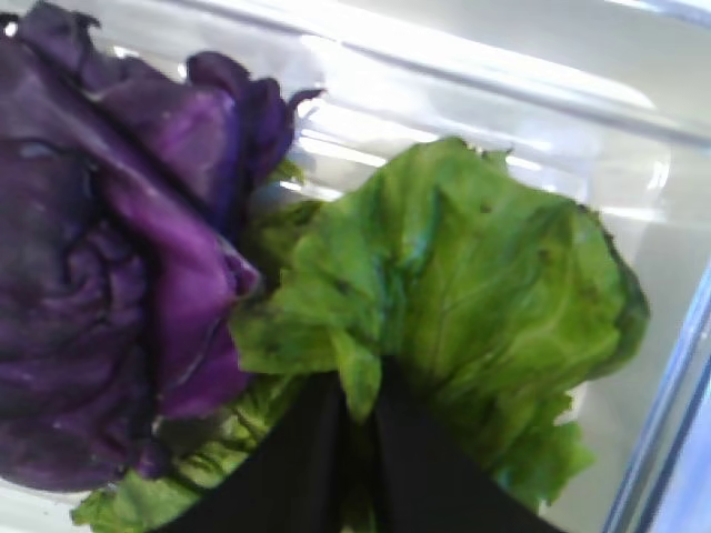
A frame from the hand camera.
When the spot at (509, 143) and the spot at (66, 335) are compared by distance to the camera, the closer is the spot at (66, 335).
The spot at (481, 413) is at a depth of 11 cm.
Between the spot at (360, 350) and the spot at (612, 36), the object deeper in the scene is the spot at (612, 36).
